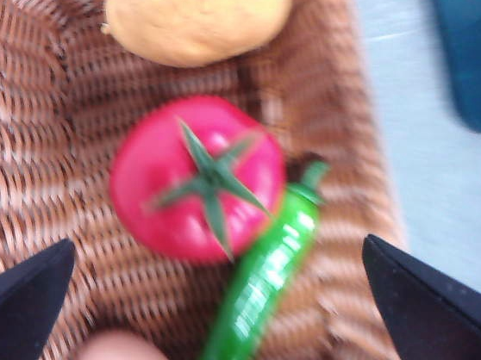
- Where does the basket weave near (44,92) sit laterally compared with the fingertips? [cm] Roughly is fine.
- 10 centimetres to the left
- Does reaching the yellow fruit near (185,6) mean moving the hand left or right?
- left
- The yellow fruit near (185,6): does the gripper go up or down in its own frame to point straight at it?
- up
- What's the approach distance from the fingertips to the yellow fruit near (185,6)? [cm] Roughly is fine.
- approximately 8 centimetres
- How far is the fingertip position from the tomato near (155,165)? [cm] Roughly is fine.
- approximately 6 centimetres
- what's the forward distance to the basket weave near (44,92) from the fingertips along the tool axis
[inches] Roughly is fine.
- approximately 5 inches
